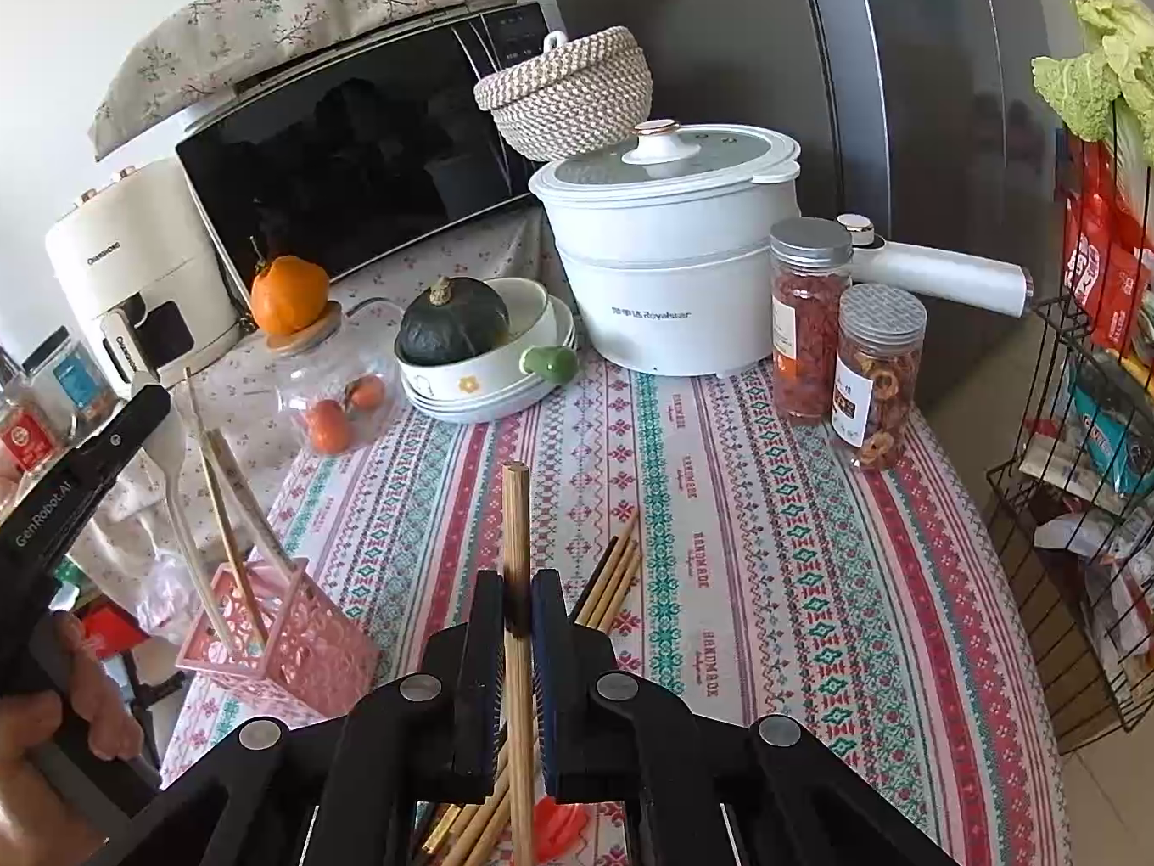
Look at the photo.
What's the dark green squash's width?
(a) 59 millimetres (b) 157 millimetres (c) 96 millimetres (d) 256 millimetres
c
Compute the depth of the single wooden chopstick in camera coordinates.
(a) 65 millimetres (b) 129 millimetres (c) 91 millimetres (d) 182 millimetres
b
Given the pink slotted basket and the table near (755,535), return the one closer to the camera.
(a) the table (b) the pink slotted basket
b
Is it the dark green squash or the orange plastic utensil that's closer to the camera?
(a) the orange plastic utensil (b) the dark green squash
a
